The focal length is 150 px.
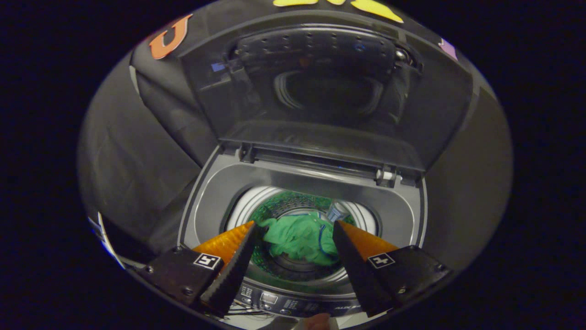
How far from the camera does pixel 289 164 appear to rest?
0.19m

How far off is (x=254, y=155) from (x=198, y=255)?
16.5cm

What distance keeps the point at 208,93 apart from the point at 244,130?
3.46 inches

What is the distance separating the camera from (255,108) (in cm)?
16.8

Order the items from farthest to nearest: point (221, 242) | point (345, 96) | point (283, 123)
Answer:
point (283, 123) → point (345, 96) → point (221, 242)

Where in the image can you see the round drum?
(293, 271)

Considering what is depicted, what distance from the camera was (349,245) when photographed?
99 mm

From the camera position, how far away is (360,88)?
0.12 meters

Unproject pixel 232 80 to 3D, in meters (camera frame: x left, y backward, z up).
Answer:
(0.079, -0.136, 0.121)

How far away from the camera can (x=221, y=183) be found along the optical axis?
0.20 metres

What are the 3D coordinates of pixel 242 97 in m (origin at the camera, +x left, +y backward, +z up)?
(0.068, -0.157, 0.100)

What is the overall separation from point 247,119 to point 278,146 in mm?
61

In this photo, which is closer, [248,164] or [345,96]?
[345,96]

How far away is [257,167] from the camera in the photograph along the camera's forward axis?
0.19 meters

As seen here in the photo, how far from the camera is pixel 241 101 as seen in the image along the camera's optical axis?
163mm

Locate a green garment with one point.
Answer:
[297,238]

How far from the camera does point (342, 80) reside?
0.380ft

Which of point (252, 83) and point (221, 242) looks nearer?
point (221, 242)

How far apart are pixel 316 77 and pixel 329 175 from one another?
126mm
